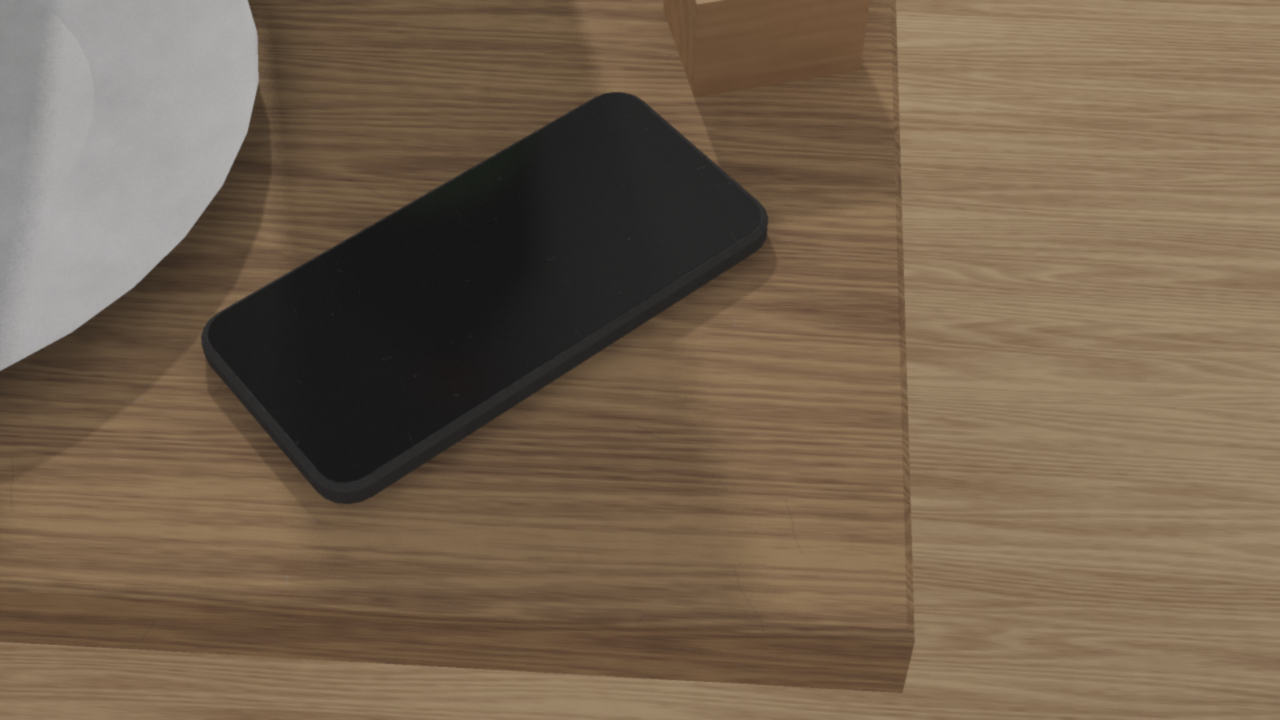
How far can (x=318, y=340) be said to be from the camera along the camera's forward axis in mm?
481

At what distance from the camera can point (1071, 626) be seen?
3.954ft

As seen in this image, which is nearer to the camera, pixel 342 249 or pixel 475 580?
pixel 475 580

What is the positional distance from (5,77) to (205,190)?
0.289 feet

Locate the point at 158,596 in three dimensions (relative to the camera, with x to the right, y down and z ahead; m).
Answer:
(-0.115, 0.056, 0.446)

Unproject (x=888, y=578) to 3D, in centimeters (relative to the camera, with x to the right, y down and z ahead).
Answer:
(5.9, 5.2, 44.8)

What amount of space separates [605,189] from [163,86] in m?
0.131

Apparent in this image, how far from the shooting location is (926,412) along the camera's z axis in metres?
1.308

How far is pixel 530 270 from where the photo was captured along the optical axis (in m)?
0.495

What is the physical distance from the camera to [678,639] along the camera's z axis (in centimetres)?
44.6

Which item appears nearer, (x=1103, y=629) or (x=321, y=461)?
(x=321, y=461)

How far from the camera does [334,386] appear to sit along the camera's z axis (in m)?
0.472

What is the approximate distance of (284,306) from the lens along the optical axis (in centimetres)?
48.8

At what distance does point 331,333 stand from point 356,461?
0.135 ft

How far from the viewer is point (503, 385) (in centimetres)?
47.2

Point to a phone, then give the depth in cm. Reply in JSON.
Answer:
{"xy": [480, 294], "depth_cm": 49.0}

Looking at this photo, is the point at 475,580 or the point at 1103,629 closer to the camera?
the point at 475,580

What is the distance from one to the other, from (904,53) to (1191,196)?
25.9cm
